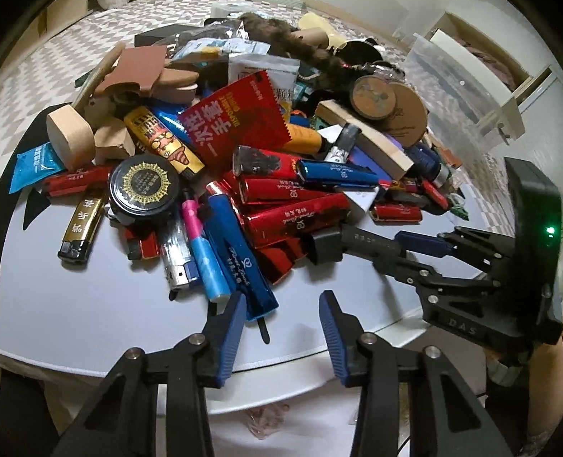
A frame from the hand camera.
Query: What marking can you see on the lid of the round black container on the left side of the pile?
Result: The lid has a yellowish ring-shaped design printed on it.
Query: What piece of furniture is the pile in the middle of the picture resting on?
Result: Table
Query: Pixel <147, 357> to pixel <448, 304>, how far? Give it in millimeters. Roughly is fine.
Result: ~155 millimeters
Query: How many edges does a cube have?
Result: Twelve edges
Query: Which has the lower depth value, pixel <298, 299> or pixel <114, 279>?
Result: pixel <114, 279>
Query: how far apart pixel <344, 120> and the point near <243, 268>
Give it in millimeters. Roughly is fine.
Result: ~183 millimeters
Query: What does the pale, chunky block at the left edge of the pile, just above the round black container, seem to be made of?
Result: It seems to be made of wood.
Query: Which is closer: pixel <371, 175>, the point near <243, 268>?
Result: the point near <243, 268>
